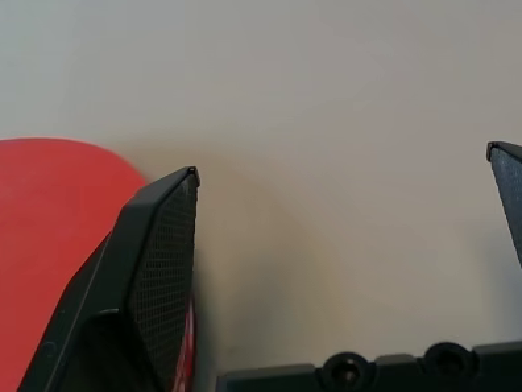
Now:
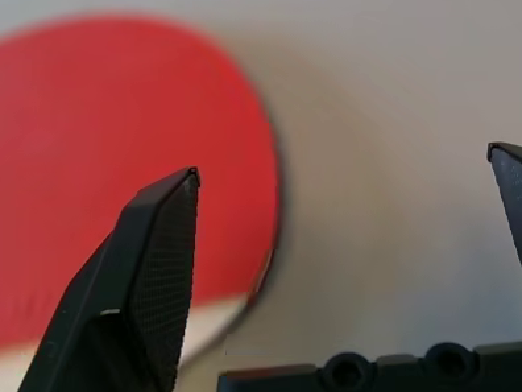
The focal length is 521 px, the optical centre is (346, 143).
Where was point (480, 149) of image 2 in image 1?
[413, 213]
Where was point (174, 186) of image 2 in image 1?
on the gripper
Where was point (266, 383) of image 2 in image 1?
on the gripper
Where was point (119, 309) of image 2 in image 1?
on the gripper
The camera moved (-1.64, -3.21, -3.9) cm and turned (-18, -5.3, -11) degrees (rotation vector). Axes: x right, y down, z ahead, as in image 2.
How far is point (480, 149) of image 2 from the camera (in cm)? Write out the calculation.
In image 1: (413, 213)
Lens distortion: small
Without the rotation = (413, 213) rotated by (18, 5.3, 11) degrees = (464, 65)
Shift in y = 65 - 149 = -84 px
Pixels from centre = 65 - 143 = -78 px
Depth = (focal length * move down - pixels from centre * move ahead) / shift = (521 * (-3.21) - (-78) * (-3.9)) / (-84) = (-1672.41 - 304.2) / (-84) = -1976.61 / (-84) = 23.5 cm
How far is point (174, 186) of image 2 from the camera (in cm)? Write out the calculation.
In image 1: it moves with the camera, so can't triangulate
Depth: about 11.2 cm
